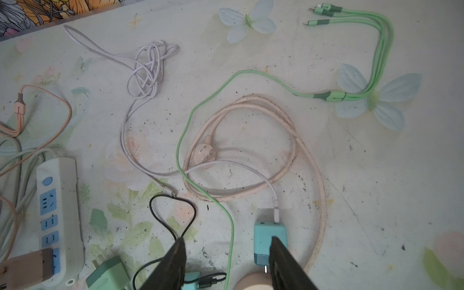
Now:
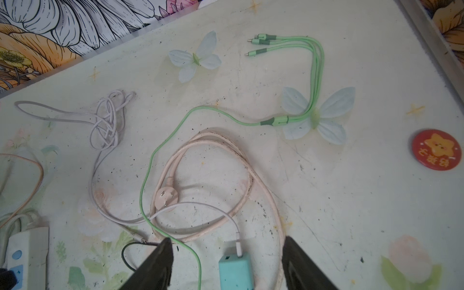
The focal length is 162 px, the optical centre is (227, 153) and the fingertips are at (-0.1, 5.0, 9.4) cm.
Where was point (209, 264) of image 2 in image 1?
[240, 228]
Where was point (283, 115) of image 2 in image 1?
[339, 91]
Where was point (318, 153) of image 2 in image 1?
[371, 136]
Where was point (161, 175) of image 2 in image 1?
[198, 133]
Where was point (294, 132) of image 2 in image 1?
[348, 110]
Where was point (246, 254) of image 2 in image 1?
[282, 222]
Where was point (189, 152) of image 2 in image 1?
[230, 115]
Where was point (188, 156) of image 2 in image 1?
[229, 118]
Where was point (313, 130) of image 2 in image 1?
[368, 112]
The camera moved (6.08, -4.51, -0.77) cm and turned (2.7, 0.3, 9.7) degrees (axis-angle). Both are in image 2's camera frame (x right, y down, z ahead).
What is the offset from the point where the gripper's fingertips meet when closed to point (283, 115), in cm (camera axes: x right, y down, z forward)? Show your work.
Same point in image 1: (339, 91)
Lens distortion: small
With the camera's turn undone = (339, 91) rotated by (-2.7, -0.3, -9.7) degrees = (325, 82)
Disparity in x = 325 - 283 = 42 px
Pixels from centre = 325 - 227 = 98 px
Depth = (focal length * move right - pixels from centre * move ahead) / disparity = (162 * 6.08 - 98 * (-0.77)) / 42 = (984.96 - (-75.46)) / 42 = 1060.42 / 42 = 25.2 cm
Right of the camera ~ 8.7 cm
Down from the camera ~ -5.5 cm
From the fingertips = (right, down, depth) - fingertips = (8.7, -5.5, 25.2) - (-0.1, 5.0, 9.4) = (8.8, -10.5, 15.8) cm
Between the fingers? no
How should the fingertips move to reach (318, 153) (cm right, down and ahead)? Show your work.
Same point in image 1: (371, 136)
Lens distortion: small
With the camera's turn undone = (371, 136) rotated by (-2.7, -0.3, -9.7) degrees = (364, 120)
Disparity in x = 364 - 318 = 46 px
Pixels from centre = 364 - 227 = 137 px
Depth = (focal length * move right - pixels from centre * move ahead) / disparity = (162 * 6.08 - 137 * (-0.77)) / 46 = (984.96 - (-105.49)) / 46 = 1090.45 / 46 = 23.7 cm
Right of the camera = (x - centre x) * depth / focal length = (318 - 227) * 23.7 / 162 = 13.3 cm
Down from the camera = (y - centre y) * depth / focal length = (153 - 153) * 23.7 / 162 = 0.0 cm
From the fingertips = (right, down, depth) - fingertips = (13.3, 0.0, 23.7) - (-0.1, 5.0, 9.4) = (13.4, -5.0, 14.3) cm
Between the fingers? no
